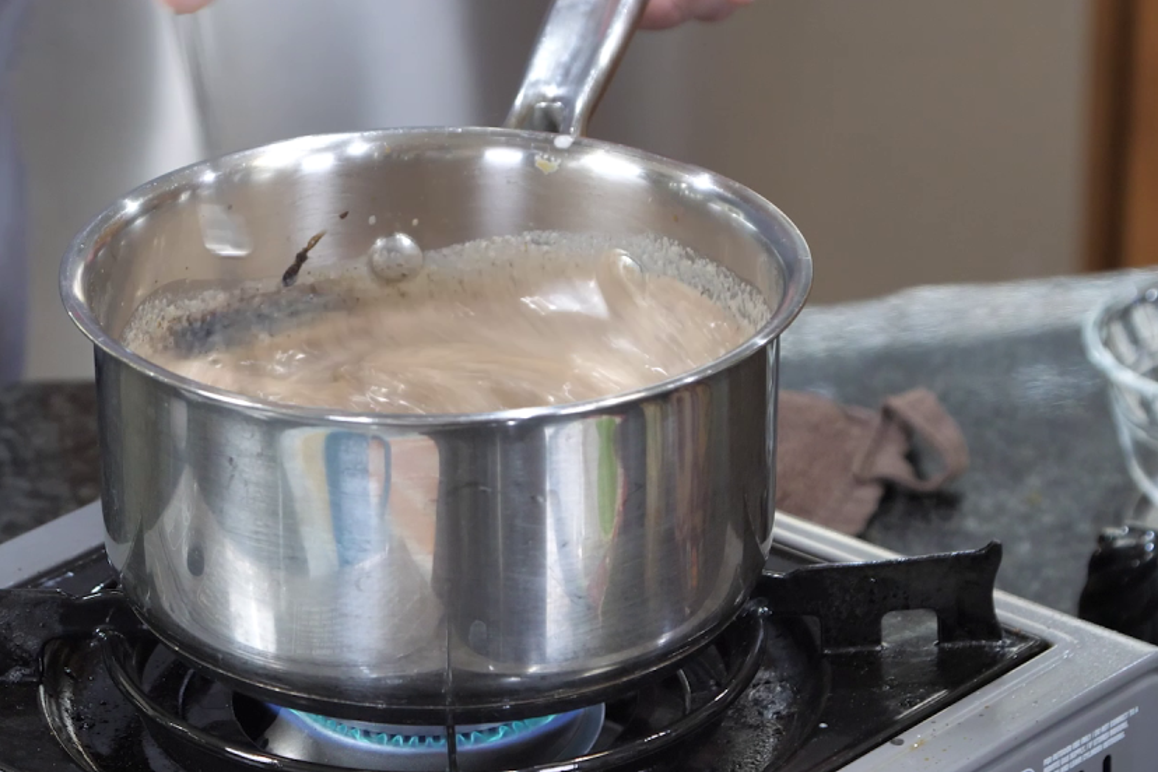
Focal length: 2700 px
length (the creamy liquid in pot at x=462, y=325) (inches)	6.6
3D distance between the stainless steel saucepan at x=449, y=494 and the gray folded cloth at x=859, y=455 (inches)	11.6
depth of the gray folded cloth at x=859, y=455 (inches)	32.6
